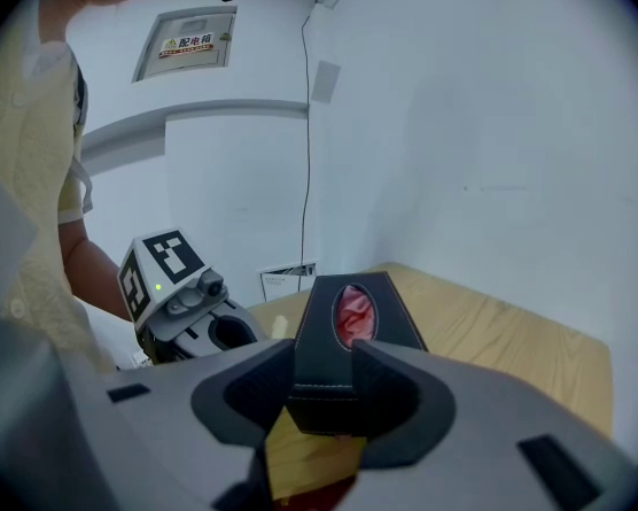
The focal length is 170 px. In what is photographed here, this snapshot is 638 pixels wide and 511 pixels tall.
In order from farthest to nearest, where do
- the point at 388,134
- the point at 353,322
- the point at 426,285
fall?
the point at 388,134, the point at 426,285, the point at 353,322

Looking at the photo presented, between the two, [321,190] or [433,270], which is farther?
[321,190]

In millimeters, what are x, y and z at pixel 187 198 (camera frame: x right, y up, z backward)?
(-561, 243, -616)

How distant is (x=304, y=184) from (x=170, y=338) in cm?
81.5

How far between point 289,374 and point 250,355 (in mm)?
36

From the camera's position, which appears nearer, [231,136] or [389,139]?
[389,139]

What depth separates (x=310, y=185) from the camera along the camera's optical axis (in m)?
0.824

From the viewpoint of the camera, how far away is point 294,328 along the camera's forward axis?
0.314m

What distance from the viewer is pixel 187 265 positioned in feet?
0.488

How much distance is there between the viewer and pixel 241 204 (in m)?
0.717

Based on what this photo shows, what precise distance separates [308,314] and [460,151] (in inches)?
18.02

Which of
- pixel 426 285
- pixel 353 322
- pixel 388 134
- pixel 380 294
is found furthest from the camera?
pixel 388 134

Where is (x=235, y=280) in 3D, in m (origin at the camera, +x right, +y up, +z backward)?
(-0.400, -0.122, -0.781)

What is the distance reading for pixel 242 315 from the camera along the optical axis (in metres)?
0.192

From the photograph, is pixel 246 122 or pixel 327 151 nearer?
pixel 246 122

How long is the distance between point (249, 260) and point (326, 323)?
2.294 ft

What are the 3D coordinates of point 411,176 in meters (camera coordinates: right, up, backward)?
(0.261, 0.224, -0.429)

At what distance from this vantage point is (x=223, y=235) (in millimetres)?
716

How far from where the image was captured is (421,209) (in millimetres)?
424

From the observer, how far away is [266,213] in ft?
2.532

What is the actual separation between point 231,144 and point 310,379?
34.05 inches

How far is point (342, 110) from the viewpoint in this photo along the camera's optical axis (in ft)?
2.057

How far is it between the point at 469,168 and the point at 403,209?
222mm
